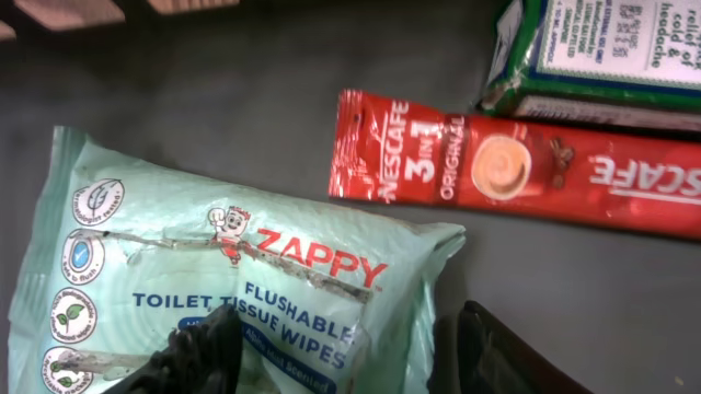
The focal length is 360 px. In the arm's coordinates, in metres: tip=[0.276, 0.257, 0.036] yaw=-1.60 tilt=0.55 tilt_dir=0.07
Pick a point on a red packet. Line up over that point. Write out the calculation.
Red packet: at (420, 157)
Where the gripper would land: (347, 323)
Offset right in the image ≈ 0.021 m
Offset up in the image ≈ 0.047 m
Image right, in the arm's axes = (cos(yaw), sin(yaw)) = (cos(-1.60), sin(-1.60)) = (-0.029, -1.000)
Image up, in the arm's axes = (-sin(yaw), cos(yaw)) = (1.000, -0.029)
Move = offset right · image right + offset up · image up = 0.021 · (-0.029, -1.000) + 0.047 · (1.000, -0.029) = (0.046, -0.022) m
Goal = tip + move = (0.276, 0.257) + (0.046, -0.022) = (0.322, 0.235) m
Length of the move = √(0.046² + (-0.022)²) = 0.051 m
Lined up before moving (within 0.02 m)? 0.051 ≥ 0.02, so no
